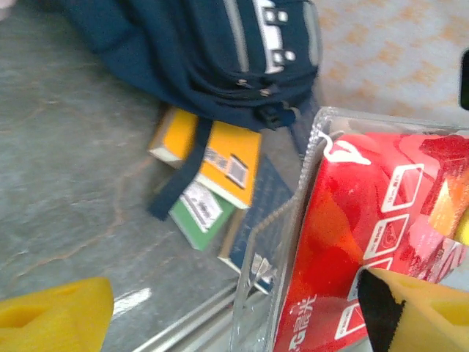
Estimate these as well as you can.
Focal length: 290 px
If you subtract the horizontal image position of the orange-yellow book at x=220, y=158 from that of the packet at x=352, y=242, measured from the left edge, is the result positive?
yes

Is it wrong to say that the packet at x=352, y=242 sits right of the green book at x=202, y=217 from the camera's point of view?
no

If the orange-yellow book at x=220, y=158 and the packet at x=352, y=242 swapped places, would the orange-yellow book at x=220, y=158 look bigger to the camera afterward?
yes

